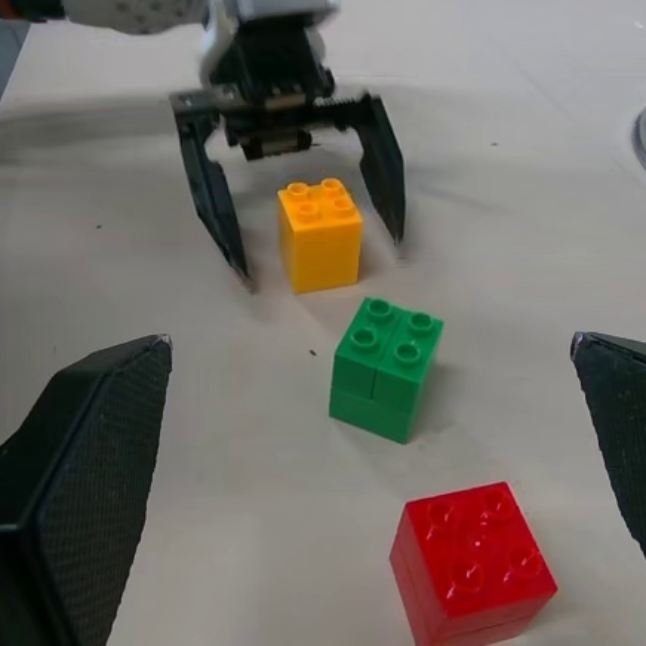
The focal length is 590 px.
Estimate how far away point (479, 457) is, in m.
0.210
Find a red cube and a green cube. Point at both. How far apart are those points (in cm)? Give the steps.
Red cube: at (473, 559), depth ≈ 15.2 cm
Green cube: at (384, 369), depth ≈ 19.4 cm
Gap across the image ≈ 4.8 cm
Depth gap = 19.4 - 15.2 = 4.2 cm
Distance = √(gap across the image² + depth gap²) = √(4.8² + 4.2²) = 6.4 cm
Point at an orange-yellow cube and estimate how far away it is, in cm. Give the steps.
Position in the image: (320, 236)
Edges: (314, 184), (328, 288)
Apparent span = √((328 - 314)² + (288 - 184)²) = 105 px
True span ≈ 4.7 cm
Distance = focal length × true span / apparent span = 590 × 4.7 / 105 = 26.4 cm
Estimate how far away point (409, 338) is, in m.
0.204
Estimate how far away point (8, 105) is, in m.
0.367
